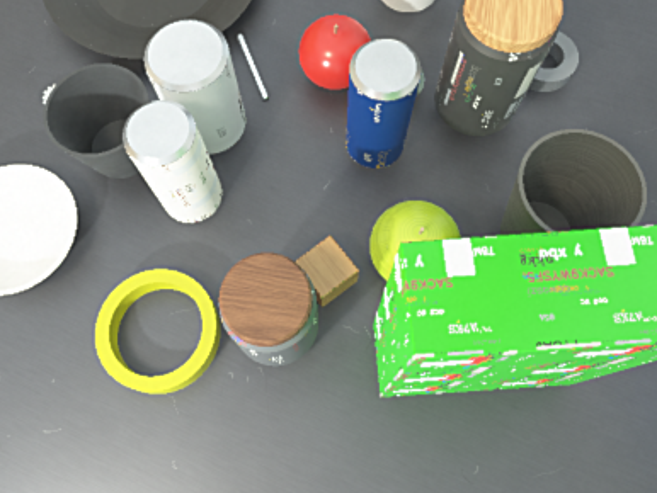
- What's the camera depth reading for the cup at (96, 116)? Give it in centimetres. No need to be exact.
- Close to 60 cm.
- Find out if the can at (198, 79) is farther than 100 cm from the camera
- No
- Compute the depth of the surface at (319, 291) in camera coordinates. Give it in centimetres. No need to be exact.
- I'd estimate 53 cm.
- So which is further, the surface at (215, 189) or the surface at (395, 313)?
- The surface at (215, 189) is the more distant one.
